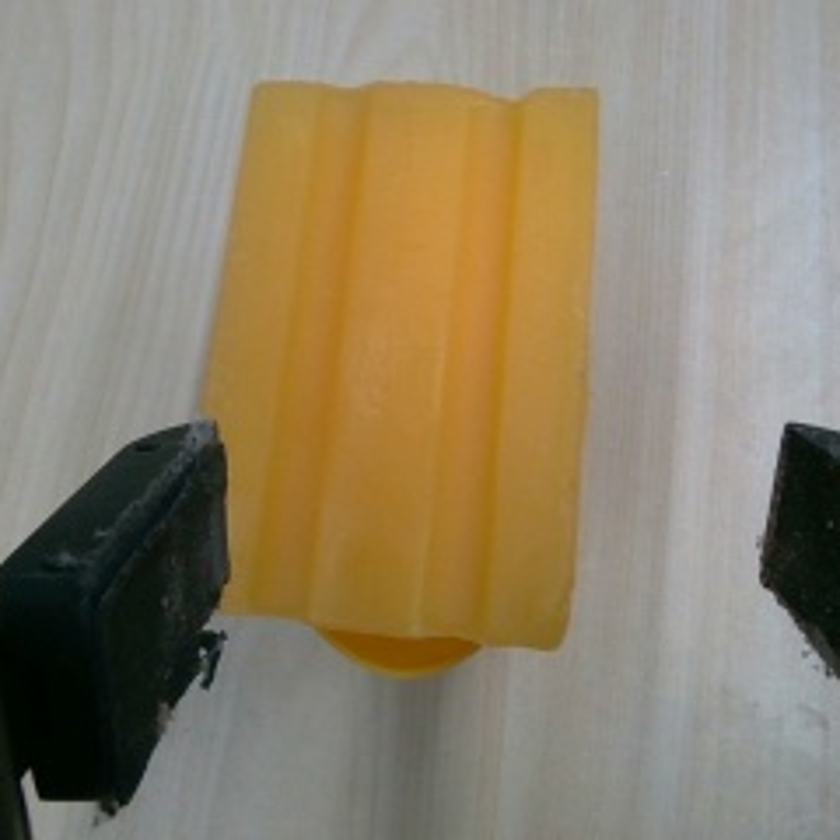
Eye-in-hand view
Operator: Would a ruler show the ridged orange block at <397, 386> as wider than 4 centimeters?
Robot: yes
